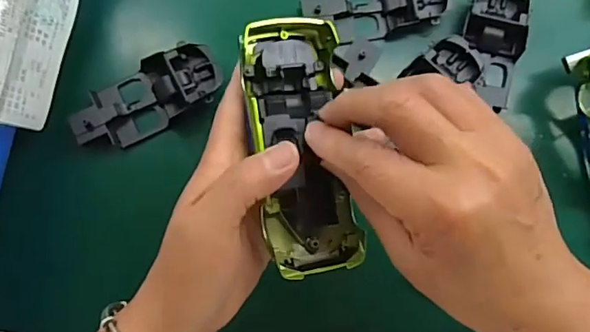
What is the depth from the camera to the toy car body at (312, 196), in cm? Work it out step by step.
Edge pixels: (283, 17), (319, 273)
Physical size parallel to the image plane ≈ 13.7 cm
Size in pixels = sqrt((319 - 283)^2 + (273 - 17)^2) = 259 px
Focal length ≈ 510 px
Distance from the camera = focal length * physical size / size in pixels = 510 * 13.7 / 259 = 27.0 cm
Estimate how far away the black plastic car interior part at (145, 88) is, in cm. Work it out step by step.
Edge pixels: (76, 140), (212, 57)
Physical size parallel to the image plane ≈ 10.6 cm
Size in pixels = sqrt((212 - 76)^2 + (140 - 57)^2) = 159 px
Distance from the camera = focal length * physical size / size in pixels = 510 * 10.6 / 159 = 34.0 cm
